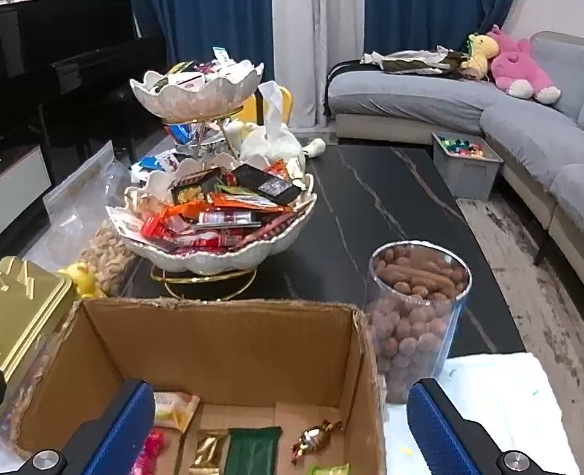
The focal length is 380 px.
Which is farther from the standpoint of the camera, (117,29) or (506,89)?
(117,29)

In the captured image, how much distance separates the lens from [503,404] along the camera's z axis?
0.337 metres

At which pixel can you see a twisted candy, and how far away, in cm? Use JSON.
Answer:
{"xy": [316, 437], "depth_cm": 30.8}

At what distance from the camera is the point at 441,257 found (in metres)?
0.361

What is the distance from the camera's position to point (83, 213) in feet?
1.635

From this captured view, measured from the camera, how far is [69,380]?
0.816ft

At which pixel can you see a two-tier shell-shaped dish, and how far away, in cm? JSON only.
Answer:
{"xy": [217, 222], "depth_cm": 45.5}

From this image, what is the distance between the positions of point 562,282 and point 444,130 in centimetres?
93.1

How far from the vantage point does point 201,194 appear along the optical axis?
0.557 meters

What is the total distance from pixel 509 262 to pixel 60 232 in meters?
1.332

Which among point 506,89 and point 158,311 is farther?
point 506,89

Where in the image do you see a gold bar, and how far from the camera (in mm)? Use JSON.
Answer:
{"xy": [208, 453], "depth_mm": 304}

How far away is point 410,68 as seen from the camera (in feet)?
5.896

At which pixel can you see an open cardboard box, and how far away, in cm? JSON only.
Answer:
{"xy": [227, 327], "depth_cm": 28.8}

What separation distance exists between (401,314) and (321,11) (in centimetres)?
233.3

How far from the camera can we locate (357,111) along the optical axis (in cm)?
174.0

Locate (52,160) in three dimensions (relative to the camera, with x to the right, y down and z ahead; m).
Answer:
(-1.098, -0.385, 1.481)

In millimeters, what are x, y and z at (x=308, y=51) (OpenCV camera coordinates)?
(113, -1195, 2232)

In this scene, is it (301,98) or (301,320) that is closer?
(301,320)

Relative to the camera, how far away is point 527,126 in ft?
4.100

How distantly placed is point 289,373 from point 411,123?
165.6 centimetres

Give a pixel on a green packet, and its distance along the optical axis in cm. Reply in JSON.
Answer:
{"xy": [252, 459], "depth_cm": 29.1}
